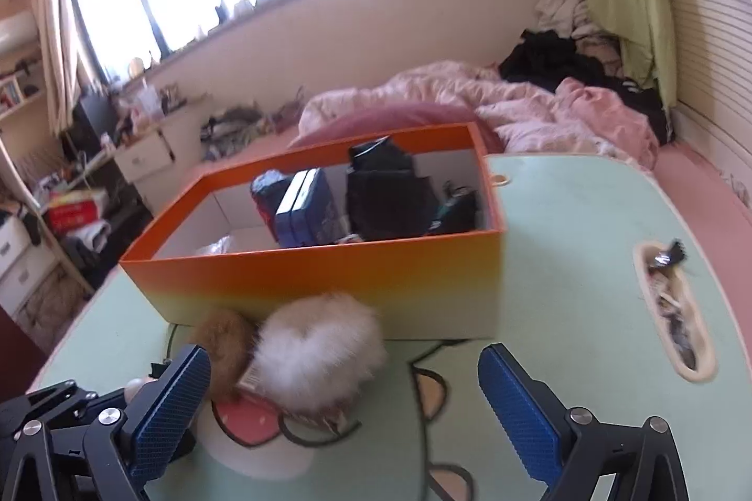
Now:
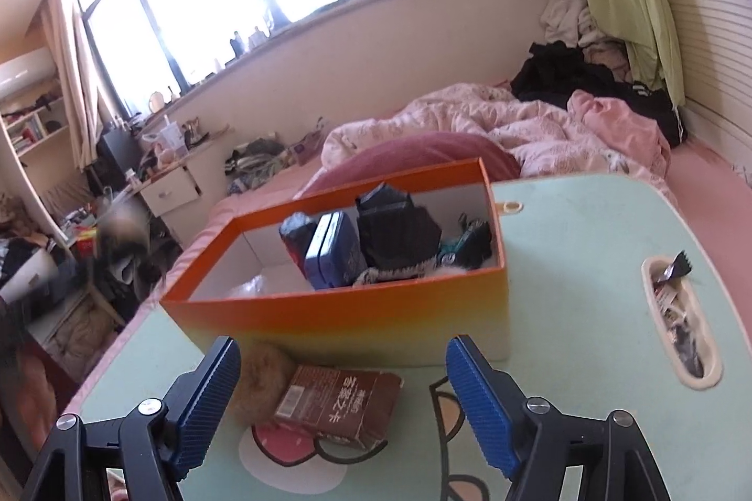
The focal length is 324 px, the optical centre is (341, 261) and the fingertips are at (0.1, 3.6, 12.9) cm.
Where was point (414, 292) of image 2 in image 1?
[395, 254]
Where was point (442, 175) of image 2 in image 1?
[429, 138]
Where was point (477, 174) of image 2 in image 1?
[467, 139]
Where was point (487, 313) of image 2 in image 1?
[477, 284]
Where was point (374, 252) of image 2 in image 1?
[357, 217]
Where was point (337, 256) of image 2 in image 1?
[311, 214]
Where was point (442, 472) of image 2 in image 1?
[421, 460]
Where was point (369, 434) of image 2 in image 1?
[340, 414]
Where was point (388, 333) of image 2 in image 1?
[364, 299]
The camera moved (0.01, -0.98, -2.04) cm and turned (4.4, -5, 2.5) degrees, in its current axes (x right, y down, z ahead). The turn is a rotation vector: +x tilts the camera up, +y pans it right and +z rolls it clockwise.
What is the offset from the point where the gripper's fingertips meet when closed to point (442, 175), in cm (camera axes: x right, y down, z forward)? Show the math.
Match in image 1: (429, 138)
Lens distortion: too large to triangulate
Estimated depth ≈ 23.7 cm
Right of the camera ≈ 7.8 cm
Down from the camera ≈ -6.7 cm
Offset = (right, down, depth) - fingertips = (7.8, -6.7, 23.7) - (0.1, 3.6, 12.9) = (7.7, -10.3, 10.8) cm
Is that point where the fingertips would close? no
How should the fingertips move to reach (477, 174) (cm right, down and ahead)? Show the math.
Match in image 1: (467, 139)
Lens distortion: too large to triangulate
Estimated depth ≈ 22.7 cm
Right of the camera ≈ 10.4 cm
Down from the camera ≈ -6.7 cm
Offset = (right, down, depth) - fingertips = (10.4, -6.7, 22.7) - (0.1, 3.6, 12.9) = (10.3, -10.3, 9.8) cm
Is that point where the fingertips would close? no
